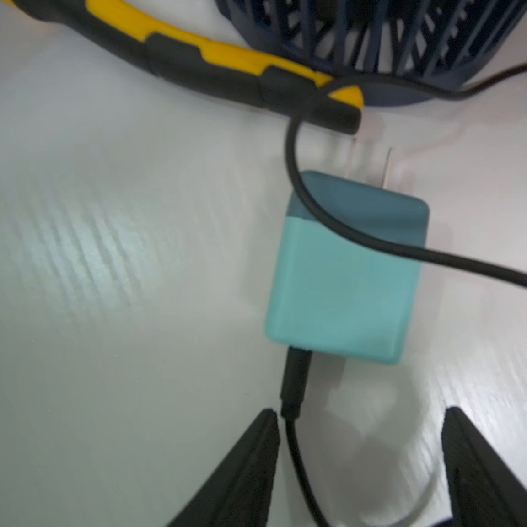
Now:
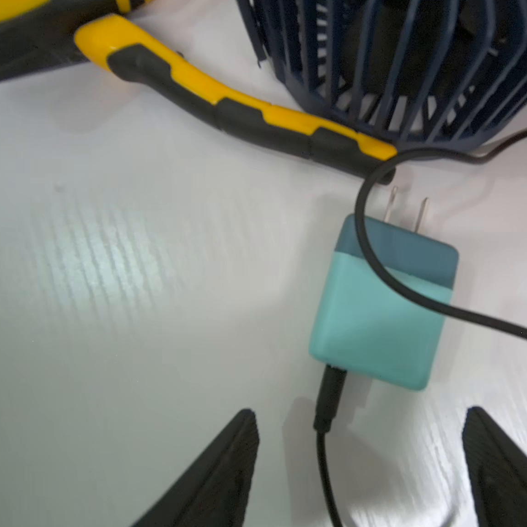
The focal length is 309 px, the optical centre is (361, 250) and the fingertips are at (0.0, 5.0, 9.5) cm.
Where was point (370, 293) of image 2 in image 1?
[328, 259]
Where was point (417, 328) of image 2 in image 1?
[386, 292]
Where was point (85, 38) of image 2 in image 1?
out of view
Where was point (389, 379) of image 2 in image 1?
[358, 355]
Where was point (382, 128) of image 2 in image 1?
[342, 65]
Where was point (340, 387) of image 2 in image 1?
[305, 369]
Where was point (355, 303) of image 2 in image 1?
[312, 272]
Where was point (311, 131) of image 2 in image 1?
[260, 71]
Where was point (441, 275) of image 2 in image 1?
[409, 234]
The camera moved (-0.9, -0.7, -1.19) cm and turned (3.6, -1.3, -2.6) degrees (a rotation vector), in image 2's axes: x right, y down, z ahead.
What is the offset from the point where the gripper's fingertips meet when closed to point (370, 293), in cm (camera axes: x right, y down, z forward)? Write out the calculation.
Same point in image 1: (328, 259)
Lens distortion: small
With the camera's turn undone = (328, 259) rotated by (-3.6, 1.3, 2.6) degrees = (334, 277)
Parallax in x = 334 − 370 = -36 px
Pixels from centre = 334 − 361 = -27 px
Depth = (focal length × move right − pixels from centre × move ahead) ÷ parallax = (309 × (-0.9) − (-27) × (-1.19)) ÷ (-36) = (-278.1 − 32.13) ÷ (-36) = -310.23 ÷ (-36) = 8.6 cm
Right of the camera = (x − centre x) × depth ÷ focal length = (370 − 361) × 8.6 ÷ 309 = 0.3 cm
Down from the camera = (y − centre y) × depth ÷ focal length = (293 − 250) × 8.6 ÷ 309 = 1.2 cm
From the fingertips = (right, down, depth) − fingertips = (0.3, 1.2, 8.6) − (0.0, 5.0, 9.5) = (0.3, -3.8, -0.9) cm
Would the fingertips close on that exact spot? no
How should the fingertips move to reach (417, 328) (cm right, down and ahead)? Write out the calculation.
Same point in image 1: (386, 292)
Lens distortion: small
With the camera's turn undone = (386, 292) rotated by (-3.6, 1.3, 2.6) degrees = (391, 313)
Parallax in x = 391 − 417 = -26 px
Pixels from centre = 391 − 361 = 30 px
Depth = (focal length × move right − pixels from centre × move ahead) ÷ parallax = (309 × (-0.9) − 30 × (-1.19)) ÷ (-26) = (-278.1 − (-35.7)) ÷ (-26) = -242.4 ÷ (-26) = 9.3 cm
Right of the camera ≈ 1.7 cm
Down from the camera ≈ 2.2 cm
From the fingertips = (right, down, depth) − fingertips = (1.7, 2.2, 9.3) − (0.0, 5.0, 9.5) = (1.7, -2.8, -0.2) cm
Would the fingertips close on that exact spot? no
